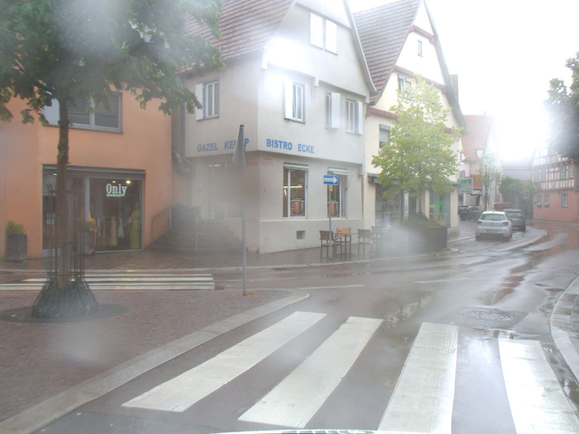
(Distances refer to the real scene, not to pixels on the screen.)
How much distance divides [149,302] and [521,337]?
5826mm

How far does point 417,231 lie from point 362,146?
5.18 m

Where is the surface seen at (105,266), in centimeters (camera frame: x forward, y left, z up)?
(1673, 524, -133)

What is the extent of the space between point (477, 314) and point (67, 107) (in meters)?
7.07

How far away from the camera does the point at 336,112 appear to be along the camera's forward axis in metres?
23.6

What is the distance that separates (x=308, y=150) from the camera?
22519 millimetres

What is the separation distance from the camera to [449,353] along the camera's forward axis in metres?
6.69

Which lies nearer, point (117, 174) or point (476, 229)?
point (117, 174)

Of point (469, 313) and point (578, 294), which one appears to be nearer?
point (469, 313)

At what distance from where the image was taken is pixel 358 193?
25993mm

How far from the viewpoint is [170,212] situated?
2242 centimetres

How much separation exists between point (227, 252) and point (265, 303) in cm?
1063

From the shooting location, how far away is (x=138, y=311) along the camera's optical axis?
341 inches

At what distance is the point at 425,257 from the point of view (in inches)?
821

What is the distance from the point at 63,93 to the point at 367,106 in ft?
63.9

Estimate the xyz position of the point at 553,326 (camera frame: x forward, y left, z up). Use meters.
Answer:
(8.66, -3.93, -1.55)

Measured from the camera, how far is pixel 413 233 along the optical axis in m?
22.5

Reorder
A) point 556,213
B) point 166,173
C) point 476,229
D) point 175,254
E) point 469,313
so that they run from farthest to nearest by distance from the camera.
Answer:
point 556,213 → point 476,229 → point 166,173 → point 175,254 → point 469,313

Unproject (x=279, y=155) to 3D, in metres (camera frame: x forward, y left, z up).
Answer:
(21.44, 0.38, 2.14)

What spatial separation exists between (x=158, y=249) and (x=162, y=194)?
216cm

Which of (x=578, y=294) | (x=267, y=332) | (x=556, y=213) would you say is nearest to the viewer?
(x=267, y=332)

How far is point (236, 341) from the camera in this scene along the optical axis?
23.5 feet

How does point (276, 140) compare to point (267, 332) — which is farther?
point (276, 140)
